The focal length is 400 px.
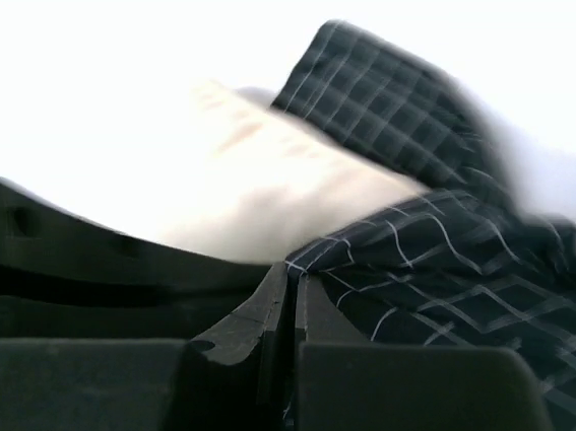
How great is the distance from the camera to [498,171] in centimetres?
20.7

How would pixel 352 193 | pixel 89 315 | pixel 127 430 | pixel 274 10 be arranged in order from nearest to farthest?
pixel 127 430
pixel 89 315
pixel 352 193
pixel 274 10

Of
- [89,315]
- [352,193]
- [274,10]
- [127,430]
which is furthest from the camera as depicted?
[274,10]

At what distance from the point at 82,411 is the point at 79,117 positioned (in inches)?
15.93

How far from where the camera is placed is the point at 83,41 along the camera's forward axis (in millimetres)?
387

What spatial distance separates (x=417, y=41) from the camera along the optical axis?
0.781 ft

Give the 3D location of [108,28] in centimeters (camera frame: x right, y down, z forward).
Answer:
(-16.3, -17.0, 37.1)

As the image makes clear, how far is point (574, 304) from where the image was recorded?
165 millimetres

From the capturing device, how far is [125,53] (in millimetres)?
359

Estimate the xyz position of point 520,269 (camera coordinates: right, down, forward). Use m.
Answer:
(0.106, 0.024, 0.174)

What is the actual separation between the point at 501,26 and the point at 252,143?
15.9 cm

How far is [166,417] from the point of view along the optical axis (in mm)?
34

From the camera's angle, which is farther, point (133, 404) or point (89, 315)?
point (89, 315)

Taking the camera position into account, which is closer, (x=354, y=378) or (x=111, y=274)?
(x=354, y=378)

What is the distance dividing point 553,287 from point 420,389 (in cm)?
17.9

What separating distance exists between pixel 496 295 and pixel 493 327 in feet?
0.048

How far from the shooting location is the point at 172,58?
33.2 cm

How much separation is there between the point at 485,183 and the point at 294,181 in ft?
0.336

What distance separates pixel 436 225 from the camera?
16.6cm

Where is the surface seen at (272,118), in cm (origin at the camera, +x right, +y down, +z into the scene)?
(-1.0, -6.2, 25.7)

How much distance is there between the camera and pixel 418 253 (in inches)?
6.39

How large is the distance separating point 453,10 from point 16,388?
0.872 ft

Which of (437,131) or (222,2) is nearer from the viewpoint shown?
(437,131)
